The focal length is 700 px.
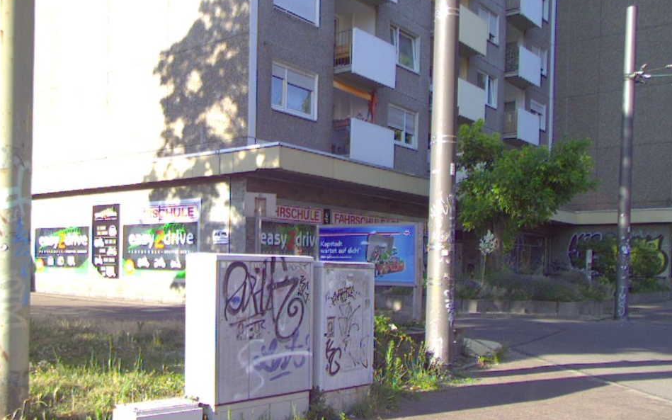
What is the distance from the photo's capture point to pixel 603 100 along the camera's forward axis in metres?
39.3

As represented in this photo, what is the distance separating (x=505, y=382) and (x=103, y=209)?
1724cm

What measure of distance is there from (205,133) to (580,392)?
14.2 m

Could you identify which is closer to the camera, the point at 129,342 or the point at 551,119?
the point at 129,342

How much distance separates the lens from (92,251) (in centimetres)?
2301

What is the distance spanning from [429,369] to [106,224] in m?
16.5

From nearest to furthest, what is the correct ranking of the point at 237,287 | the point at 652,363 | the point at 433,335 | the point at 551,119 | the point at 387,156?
the point at 237,287
the point at 433,335
the point at 652,363
the point at 387,156
the point at 551,119

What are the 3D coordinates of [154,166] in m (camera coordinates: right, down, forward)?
(-5.48, -1.30, 20.72)

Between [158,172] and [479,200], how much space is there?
1028cm

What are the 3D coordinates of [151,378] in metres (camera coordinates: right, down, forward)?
(-1.75, 1.54, 6.41)

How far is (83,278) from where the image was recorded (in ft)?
75.9

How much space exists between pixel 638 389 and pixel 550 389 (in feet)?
4.29

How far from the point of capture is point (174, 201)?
20.8 m

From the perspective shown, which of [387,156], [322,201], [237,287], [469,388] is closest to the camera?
[237,287]

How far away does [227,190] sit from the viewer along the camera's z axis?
1961cm

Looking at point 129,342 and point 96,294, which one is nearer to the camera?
point 129,342

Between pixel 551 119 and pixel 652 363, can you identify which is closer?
pixel 652 363

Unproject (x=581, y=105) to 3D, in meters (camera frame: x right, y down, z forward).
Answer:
(12.37, -5.10, 39.83)

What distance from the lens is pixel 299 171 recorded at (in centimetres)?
1944

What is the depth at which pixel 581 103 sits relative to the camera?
3984 centimetres

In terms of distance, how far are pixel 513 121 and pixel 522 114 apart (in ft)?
1.64

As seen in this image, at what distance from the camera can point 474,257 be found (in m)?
32.6

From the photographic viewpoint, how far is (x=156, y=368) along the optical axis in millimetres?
6983
